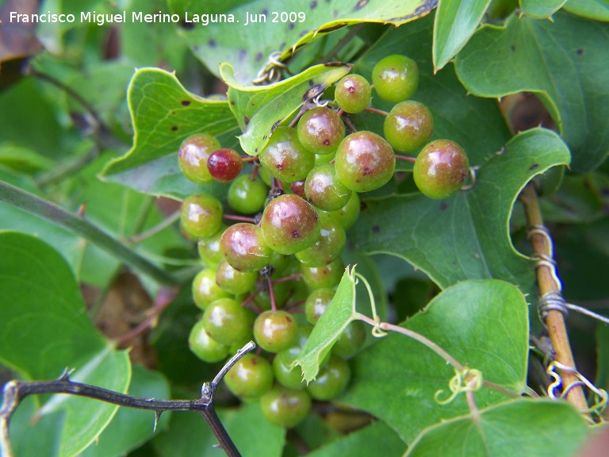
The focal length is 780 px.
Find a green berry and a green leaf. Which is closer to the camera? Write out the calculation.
Green berry: pixel (364, 162), depth: about 10.5 cm
Green leaf: pixel (464, 219), depth: about 12.9 cm
Depths: 10.5 < 12.9
Closer to the camera: green berry
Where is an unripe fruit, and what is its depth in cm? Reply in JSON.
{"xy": [441, 169], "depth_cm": 10.8}
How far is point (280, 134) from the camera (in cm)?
11.2
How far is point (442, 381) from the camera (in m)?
0.119
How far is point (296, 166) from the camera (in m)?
0.112
